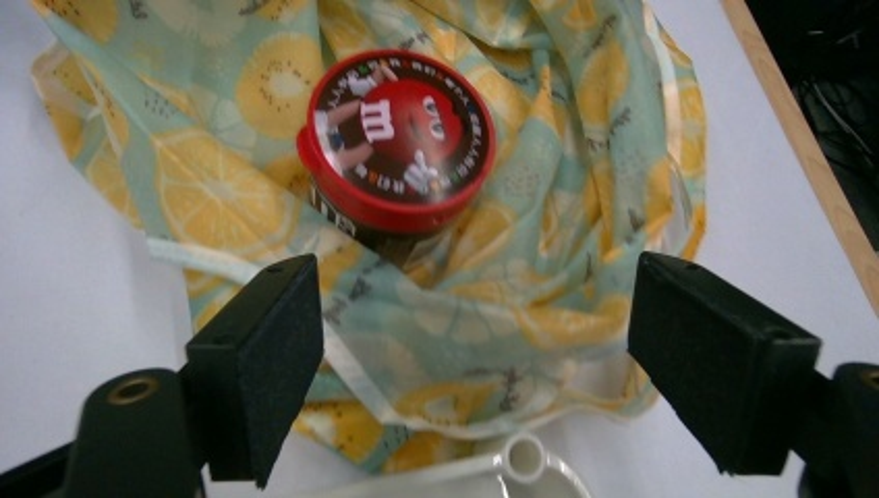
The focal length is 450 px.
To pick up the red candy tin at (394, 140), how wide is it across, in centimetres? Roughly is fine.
6
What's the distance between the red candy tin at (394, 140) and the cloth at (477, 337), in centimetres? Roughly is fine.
7
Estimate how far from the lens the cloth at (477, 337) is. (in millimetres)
145
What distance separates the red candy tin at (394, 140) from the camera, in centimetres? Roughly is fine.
14
